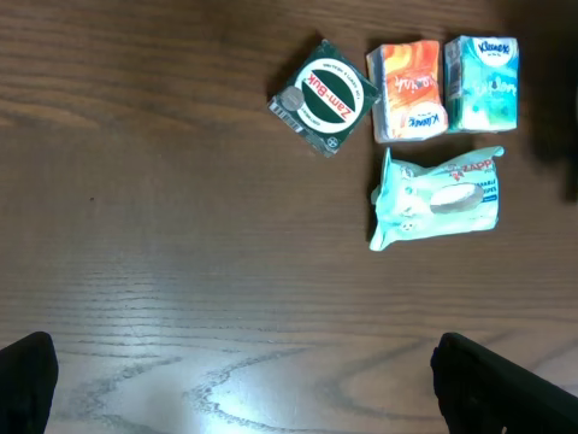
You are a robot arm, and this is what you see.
Should the gripper go up or down in the onboard camera view so it's aimed squarely at the orange pack? Answer in a sentence. In this camera frame, the fingers aim at the orange pack once they move up.
How far is the green ointment box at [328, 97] from my fingertips? Use inches. Answer in a sentence. Distance from the claw tips to the green ointment box is estimated at 9.6 in.
Along the approach axis only, how far from the fingertips to the orange pack? Use inches. Answer in a sentence. Only counting the approach direction, the orange pack is forward of the fingertip plane by 9.7 in.
Horizontal alignment with the orange pack requires moving which way, left or right? Answer in a sentence. In the photo, the orange pack is found to the right of the gripper.
